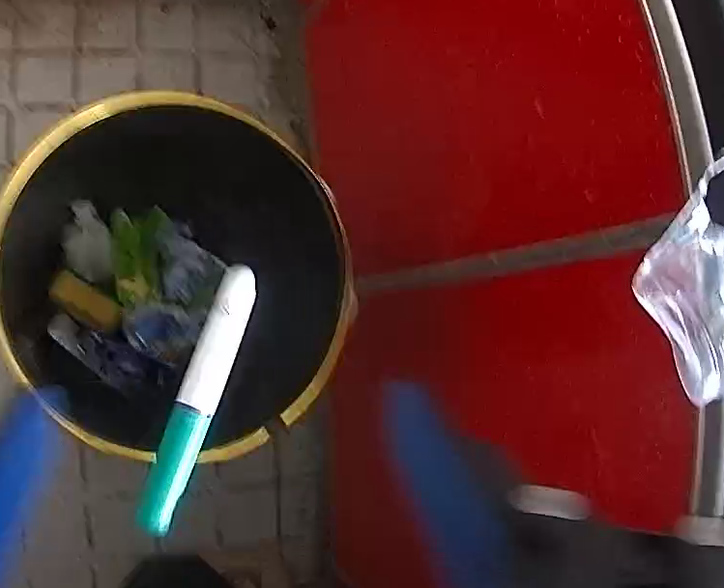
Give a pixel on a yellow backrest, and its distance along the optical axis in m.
The camera can't see the yellow backrest from here.
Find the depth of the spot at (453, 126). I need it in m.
I'd say 0.497 m.
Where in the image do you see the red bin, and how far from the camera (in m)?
I don't see the red bin anywhere in the frame.
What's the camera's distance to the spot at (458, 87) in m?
About 0.484 m.
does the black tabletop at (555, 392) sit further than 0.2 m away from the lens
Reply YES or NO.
This photo doesn't show any black tabletop.
